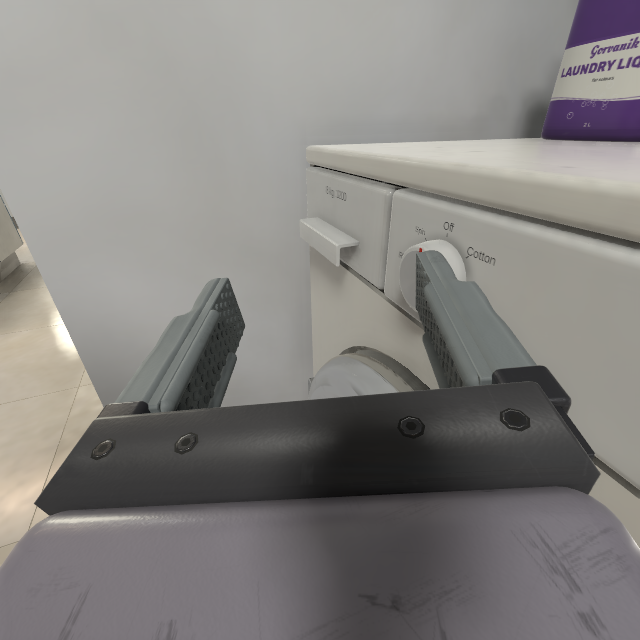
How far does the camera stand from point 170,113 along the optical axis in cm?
42.7

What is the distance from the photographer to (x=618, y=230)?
13.6 centimetres

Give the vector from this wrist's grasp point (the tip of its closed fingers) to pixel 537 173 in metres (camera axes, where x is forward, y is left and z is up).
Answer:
(0.012, -0.107, 0.060)

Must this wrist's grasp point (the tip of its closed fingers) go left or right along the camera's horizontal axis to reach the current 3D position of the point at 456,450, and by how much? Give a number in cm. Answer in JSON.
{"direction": "right", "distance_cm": 2.1}

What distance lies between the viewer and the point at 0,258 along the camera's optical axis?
218.4 cm

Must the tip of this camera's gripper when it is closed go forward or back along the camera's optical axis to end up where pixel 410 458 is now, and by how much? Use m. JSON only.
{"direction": "back", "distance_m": 0.098}

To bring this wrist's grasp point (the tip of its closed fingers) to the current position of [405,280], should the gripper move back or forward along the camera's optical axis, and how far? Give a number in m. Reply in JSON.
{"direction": "forward", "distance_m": 0.091}

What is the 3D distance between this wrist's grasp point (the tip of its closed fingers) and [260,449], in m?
0.100

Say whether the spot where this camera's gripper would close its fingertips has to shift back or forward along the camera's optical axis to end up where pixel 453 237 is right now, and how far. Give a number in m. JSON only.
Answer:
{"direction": "forward", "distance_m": 0.066}

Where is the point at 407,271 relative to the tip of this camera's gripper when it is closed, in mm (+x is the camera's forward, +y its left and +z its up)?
(87, -62, 22)

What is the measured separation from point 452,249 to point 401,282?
0.045 meters

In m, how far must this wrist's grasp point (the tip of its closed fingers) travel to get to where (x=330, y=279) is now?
0.303

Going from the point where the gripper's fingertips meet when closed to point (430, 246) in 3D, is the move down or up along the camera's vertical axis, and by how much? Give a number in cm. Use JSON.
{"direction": "up", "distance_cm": 3.6}

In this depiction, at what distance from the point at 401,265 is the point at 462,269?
0.046 meters

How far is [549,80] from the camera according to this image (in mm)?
610

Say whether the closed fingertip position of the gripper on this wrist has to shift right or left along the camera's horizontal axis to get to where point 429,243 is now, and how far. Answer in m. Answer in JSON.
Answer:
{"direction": "right", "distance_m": 0.073}

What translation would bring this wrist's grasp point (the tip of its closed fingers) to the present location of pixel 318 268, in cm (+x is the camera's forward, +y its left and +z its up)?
(33.6, 0.4, 6.3)

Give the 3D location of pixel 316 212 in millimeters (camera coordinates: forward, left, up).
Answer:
(441, 5, 144)

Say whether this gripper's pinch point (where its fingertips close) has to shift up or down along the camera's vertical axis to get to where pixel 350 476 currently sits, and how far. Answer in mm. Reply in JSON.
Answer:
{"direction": "down", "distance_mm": 39}
